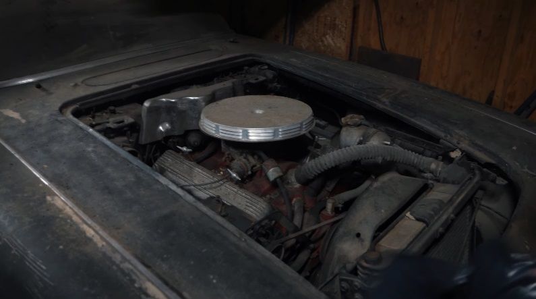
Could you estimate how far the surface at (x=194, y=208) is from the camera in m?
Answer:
Approximately 1.91 metres
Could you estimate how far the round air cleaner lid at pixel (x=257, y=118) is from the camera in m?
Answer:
Approximately 2.33 metres
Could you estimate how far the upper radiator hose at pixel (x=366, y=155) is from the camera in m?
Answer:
Approximately 2.19 metres
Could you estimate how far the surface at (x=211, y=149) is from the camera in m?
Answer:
Approximately 2.57 metres
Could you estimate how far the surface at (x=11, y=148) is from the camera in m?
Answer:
Approximately 2.15 metres
